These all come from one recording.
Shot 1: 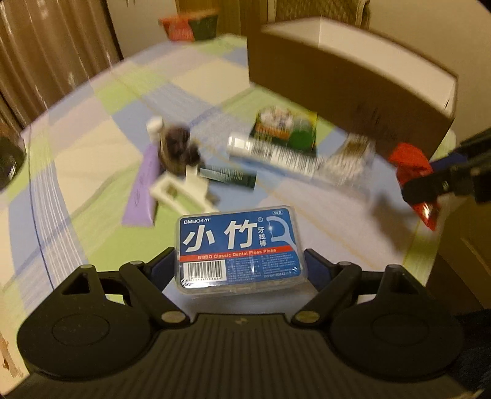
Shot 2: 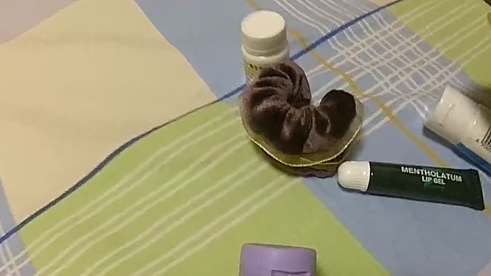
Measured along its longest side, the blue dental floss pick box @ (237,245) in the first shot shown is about 8.1 centimeters.
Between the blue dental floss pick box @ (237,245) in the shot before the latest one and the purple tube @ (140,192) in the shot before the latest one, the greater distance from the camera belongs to the purple tube.
